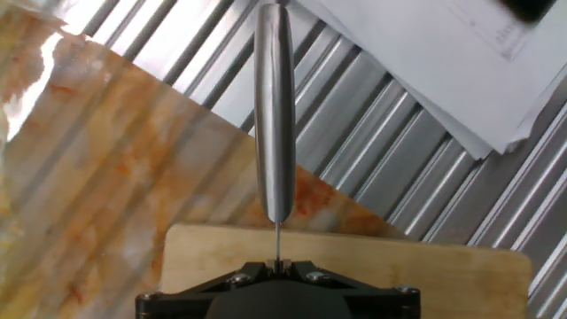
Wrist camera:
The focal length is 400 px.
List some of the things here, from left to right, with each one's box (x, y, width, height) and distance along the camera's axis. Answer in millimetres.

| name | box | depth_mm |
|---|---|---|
| orange marbled plastic sheet | [0, 4, 401, 315] | 353 |
| wooden cutting board | [161, 224, 371, 95] | 367 |
| white paper sheet | [299, 0, 268, 158] | 381 |

